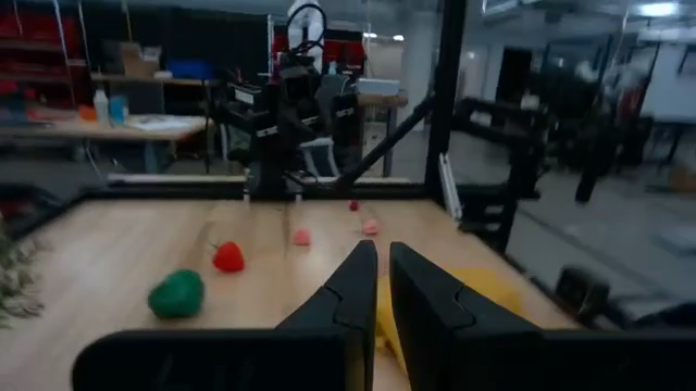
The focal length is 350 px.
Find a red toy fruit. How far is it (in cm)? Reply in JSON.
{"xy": [228, 261], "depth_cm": 46.6}
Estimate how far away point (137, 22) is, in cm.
390.5
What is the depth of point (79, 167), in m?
3.41
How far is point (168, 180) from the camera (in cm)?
78.7
